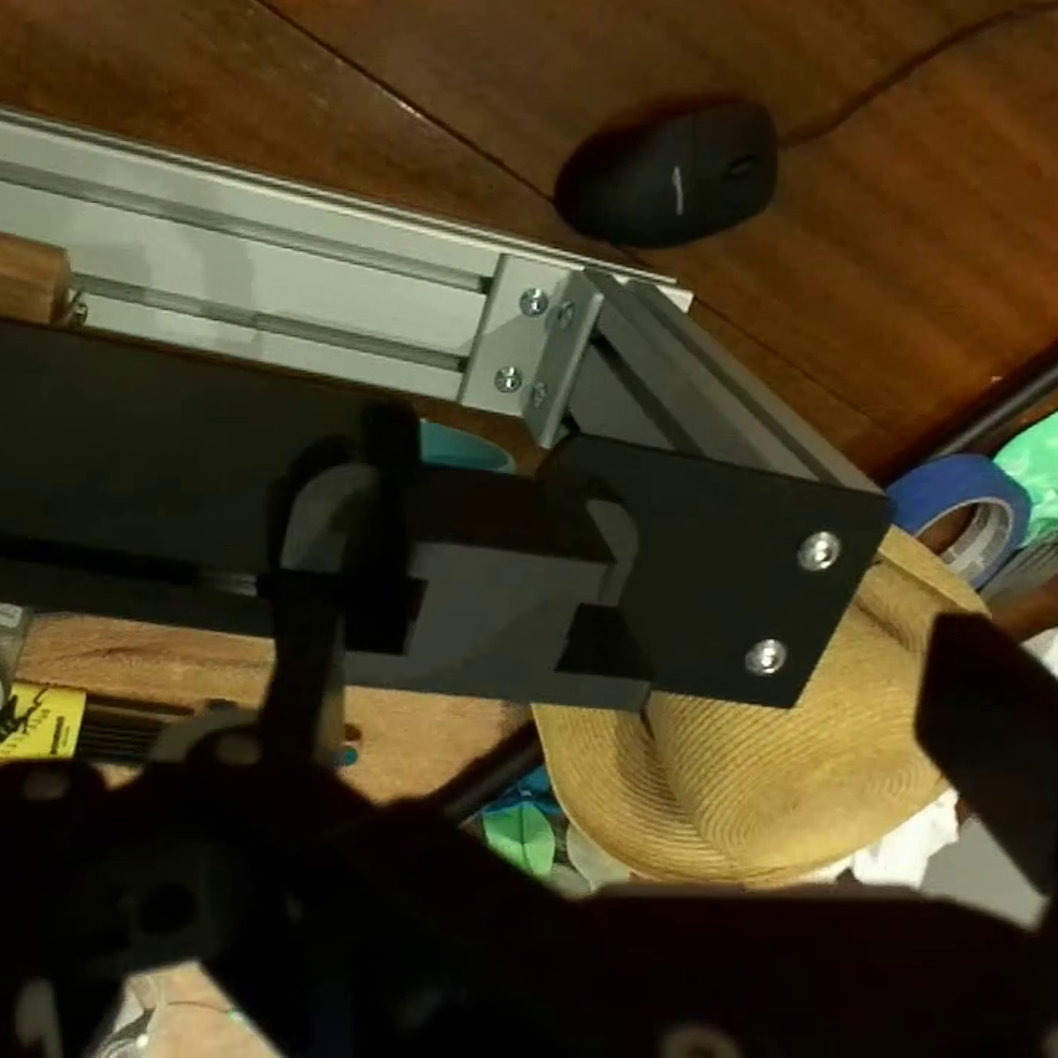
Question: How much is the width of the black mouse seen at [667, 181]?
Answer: approximately 5.8 centimetres

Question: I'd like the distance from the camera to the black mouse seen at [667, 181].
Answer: approximately 50.8 centimetres

